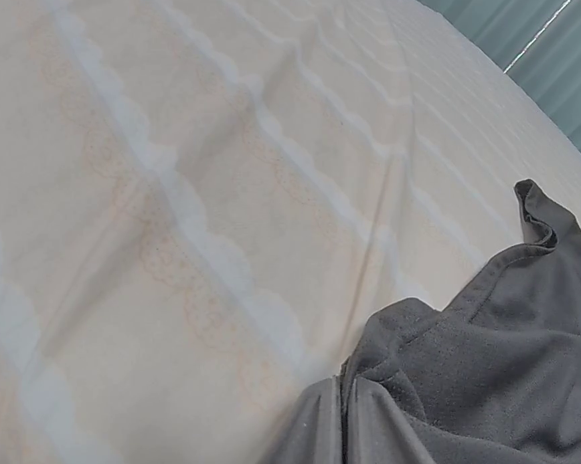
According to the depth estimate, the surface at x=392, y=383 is 112 mm from the camera.
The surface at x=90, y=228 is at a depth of 116 mm.
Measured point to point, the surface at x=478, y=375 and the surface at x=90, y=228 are 164 mm apart.
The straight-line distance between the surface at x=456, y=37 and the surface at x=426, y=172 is 934 mm.
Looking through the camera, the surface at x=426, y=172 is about 239 mm away.
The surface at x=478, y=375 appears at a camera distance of 132 mm.
